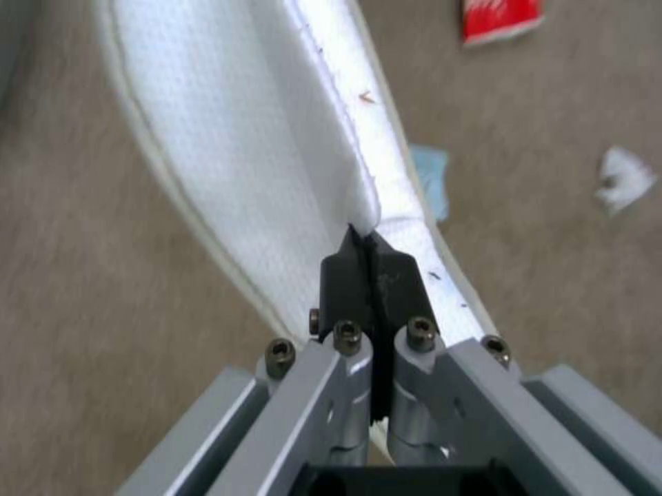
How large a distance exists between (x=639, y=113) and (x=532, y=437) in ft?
2.724

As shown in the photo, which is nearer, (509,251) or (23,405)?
(23,405)

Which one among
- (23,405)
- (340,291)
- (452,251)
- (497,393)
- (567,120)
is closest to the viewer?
(497,393)

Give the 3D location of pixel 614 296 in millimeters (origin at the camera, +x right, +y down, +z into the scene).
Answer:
(476, 60, 565)

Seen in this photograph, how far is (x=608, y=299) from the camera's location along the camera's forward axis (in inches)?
22.04

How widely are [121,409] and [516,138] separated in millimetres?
612

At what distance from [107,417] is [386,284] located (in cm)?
35.8

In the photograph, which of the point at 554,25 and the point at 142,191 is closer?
the point at 142,191

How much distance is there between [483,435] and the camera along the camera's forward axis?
0.071m

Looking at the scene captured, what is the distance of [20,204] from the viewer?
34.0 centimetres

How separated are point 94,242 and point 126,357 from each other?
0.321 feet

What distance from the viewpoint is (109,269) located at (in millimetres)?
356

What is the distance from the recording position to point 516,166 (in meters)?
0.537

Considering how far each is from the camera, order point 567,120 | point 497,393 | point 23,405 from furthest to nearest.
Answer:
point 567,120, point 23,405, point 497,393

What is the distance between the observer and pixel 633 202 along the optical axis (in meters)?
0.605

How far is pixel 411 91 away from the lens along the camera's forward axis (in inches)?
19.45

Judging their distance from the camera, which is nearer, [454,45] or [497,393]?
[497,393]

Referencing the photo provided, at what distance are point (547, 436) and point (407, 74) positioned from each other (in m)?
0.492

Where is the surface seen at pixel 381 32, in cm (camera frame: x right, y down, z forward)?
(7.3, -23.8, 49.0)

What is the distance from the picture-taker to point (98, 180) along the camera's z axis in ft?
1.190

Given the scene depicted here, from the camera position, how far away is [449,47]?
0.525m

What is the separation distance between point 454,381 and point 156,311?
1.186 ft

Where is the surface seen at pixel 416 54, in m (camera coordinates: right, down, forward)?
(0.127, -0.220, 0.504)
